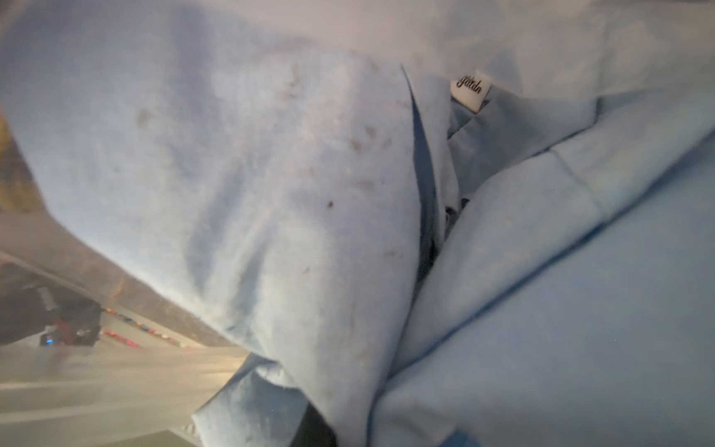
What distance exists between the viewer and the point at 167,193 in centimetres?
6.0

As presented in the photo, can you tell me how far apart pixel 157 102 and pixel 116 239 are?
0.098 ft

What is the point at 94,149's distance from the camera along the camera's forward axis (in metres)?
0.060

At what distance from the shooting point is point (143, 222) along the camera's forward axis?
0.199 feet

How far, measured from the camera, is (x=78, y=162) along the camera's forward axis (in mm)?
60

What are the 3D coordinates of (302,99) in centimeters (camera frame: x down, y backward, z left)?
(-2.8, -6.7, 1.3)

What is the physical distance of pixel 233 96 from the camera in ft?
0.211

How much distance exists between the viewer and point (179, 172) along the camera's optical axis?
0.061 metres

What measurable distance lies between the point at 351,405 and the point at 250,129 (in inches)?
2.64

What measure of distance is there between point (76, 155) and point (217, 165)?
0.031m

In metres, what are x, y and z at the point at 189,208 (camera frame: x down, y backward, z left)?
(-0.003, -0.061, 0.037)

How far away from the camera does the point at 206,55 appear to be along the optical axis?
0.064 metres

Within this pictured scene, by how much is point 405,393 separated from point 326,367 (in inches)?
0.84

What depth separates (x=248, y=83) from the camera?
2.57 inches

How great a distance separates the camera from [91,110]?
60 mm

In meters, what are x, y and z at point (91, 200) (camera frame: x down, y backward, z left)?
(-0.005, -0.061, 0.059)
